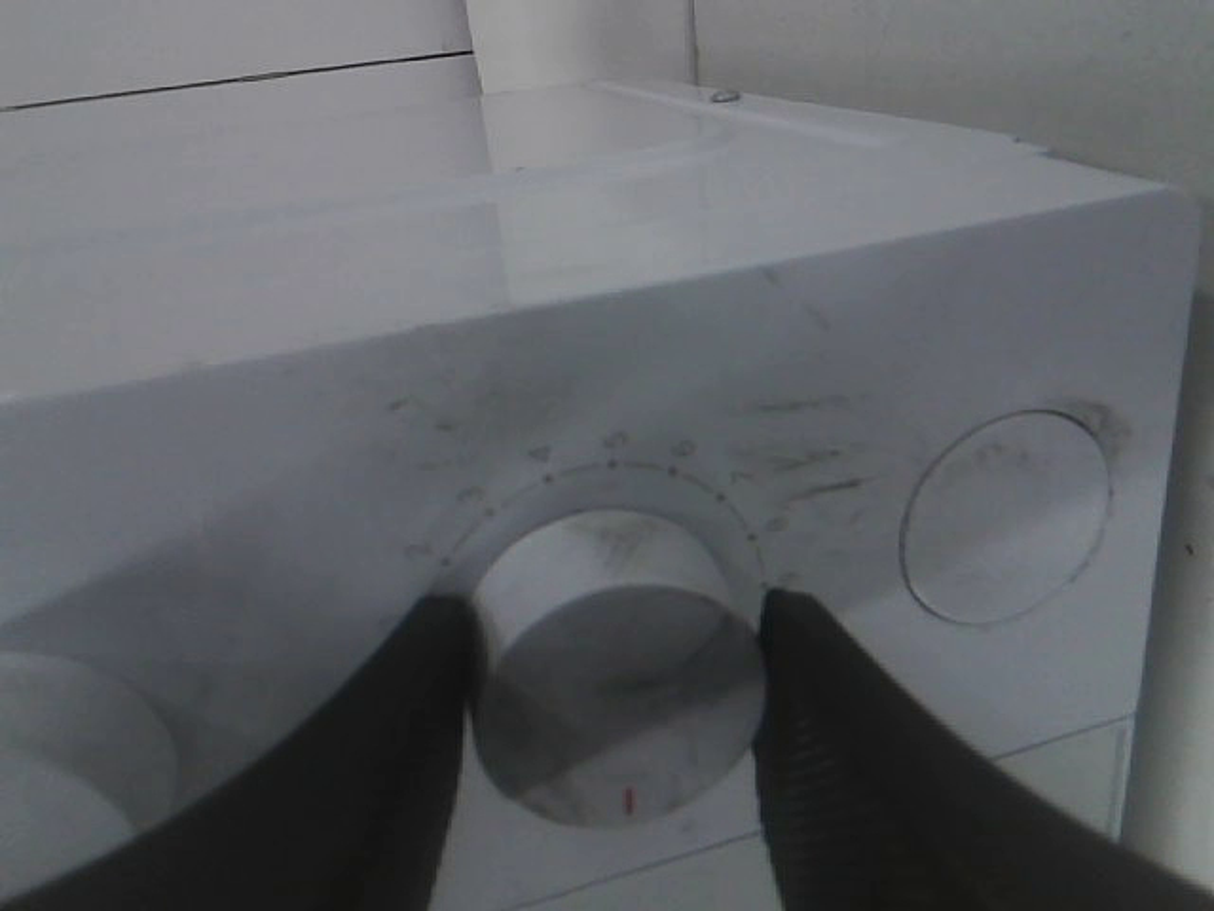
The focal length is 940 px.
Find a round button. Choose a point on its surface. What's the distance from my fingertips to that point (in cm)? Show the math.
Where the fingertips would meet: pixel (609, 665), depth: about 12.0 cm
Round button: pixel (1010, 511), depth: about 14.3 cm
Ahead = object depth - fingertip depth = 14.3 - 12.0 = 2.3 cm
Right of the fingertips: about 6.0 cm
Down from the fingertips: about -1.7 cm
Straight-line distance = sqrt(ahead^2 + right^2 + down^2) = sqrt(2.3^2 + 6.0^2 + (-1.7)^2) = 6.6 cm
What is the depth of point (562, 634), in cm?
10.9
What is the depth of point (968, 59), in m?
0.20
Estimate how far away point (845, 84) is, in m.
0.26
